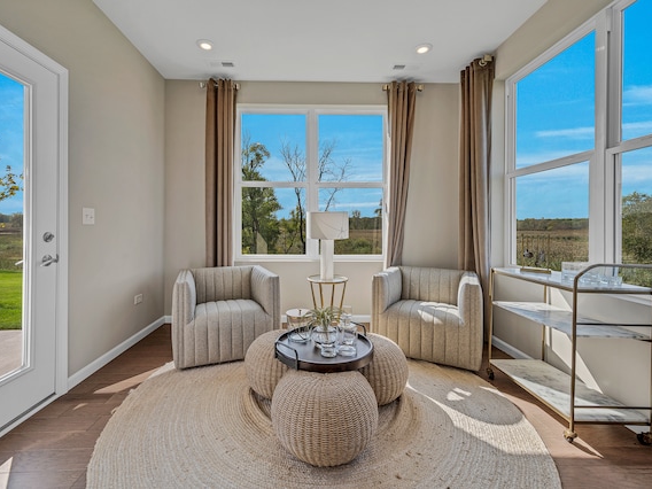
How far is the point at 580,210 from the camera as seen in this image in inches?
93.1

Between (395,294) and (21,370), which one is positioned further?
(395,294)

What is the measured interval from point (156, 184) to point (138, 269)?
3.05 ft

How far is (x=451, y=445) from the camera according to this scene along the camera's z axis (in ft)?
5.42

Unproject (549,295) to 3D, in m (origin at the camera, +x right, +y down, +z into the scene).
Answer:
(1.73, 0.39, 2.53)

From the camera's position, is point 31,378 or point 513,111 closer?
point 31,378

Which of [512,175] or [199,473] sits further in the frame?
[512,175]

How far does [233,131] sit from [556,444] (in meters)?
3.62

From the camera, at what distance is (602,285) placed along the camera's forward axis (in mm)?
1841

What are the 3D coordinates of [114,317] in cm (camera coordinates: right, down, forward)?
(-179, 62, 274)

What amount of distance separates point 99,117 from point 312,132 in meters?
2.03

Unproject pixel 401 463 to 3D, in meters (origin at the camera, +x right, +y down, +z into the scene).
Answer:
(0.35, 1.02, 1.51)

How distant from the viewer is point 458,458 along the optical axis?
61.4 inches

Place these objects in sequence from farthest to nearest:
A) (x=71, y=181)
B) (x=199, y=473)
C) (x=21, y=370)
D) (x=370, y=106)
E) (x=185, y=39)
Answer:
(x=370, y=106), (x=185, y=39), (x=71, y=181), (x=21, y=370), (x=199, y=473)

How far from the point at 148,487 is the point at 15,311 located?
1287 millimetres

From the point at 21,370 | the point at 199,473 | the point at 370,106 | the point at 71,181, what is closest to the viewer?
the point at 199,473

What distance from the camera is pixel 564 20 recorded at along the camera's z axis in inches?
90.4

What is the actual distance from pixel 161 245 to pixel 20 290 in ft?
5.75

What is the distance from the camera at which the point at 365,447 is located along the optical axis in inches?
59.1

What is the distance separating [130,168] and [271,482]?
109 inches

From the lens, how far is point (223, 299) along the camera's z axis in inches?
120

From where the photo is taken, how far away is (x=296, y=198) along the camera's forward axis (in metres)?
3.77

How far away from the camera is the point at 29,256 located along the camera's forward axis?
6.19 ft
